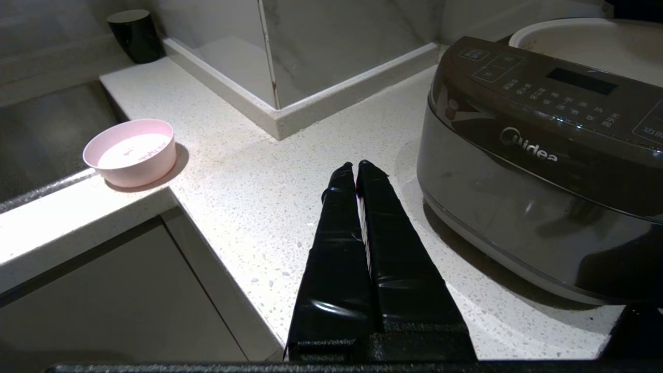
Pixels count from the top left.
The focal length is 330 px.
At what distance from the camera does the rice cooker located at [539, 165] appear?
=> 0.220 m
How far should the jaws open to grab the pale pink bowl located at [123, 153]?
=> 0.118 m
